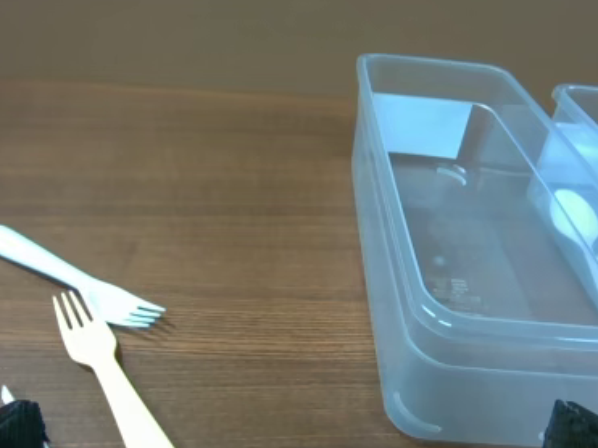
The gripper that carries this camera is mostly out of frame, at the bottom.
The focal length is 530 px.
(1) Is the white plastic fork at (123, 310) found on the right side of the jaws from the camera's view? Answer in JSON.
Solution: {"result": false}
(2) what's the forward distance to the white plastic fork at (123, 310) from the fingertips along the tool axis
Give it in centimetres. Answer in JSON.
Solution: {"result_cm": 19.8}
